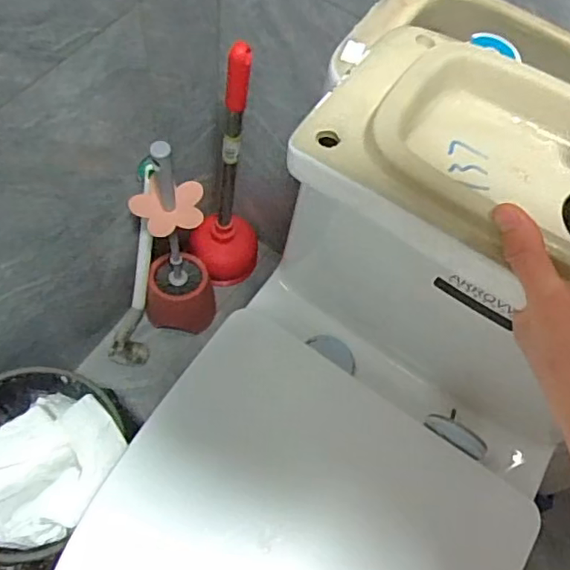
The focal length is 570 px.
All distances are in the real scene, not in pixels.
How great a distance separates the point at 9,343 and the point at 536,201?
0.67 m

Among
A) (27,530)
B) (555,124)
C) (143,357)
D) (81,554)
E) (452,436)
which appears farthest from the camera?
(143,357)

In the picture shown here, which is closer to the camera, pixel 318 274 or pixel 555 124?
pixel 555 124

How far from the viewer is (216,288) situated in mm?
1094

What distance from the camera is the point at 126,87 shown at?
0.67 meters

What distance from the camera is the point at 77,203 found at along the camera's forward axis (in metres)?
0.71

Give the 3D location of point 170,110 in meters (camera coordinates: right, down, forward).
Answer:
(-0.159, -0.243, 0.788)

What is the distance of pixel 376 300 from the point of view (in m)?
0.68

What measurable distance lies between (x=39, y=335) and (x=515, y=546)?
662 mm

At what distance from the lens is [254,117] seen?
868 millimetres

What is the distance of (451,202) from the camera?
1.020 feet

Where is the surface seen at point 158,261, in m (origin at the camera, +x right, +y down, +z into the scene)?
(-0.215, -0.040, 0.962)

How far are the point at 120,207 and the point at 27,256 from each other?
0.16 m

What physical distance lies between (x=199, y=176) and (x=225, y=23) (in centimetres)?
30.1

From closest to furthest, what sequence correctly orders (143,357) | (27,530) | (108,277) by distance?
(27,530)
(108,277)
(143,357)

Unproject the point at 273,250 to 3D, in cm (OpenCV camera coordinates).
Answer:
(-2.3, -6.8, 111.4)

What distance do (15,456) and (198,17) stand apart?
0.59m

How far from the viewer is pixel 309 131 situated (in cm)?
32.9

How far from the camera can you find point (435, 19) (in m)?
0.48

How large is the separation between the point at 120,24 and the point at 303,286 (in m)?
0.35

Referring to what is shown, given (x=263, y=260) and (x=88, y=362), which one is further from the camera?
(x=263, y=260)

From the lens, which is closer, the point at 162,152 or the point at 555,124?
the point at 555,124

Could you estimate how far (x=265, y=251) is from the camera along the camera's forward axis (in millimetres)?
1123
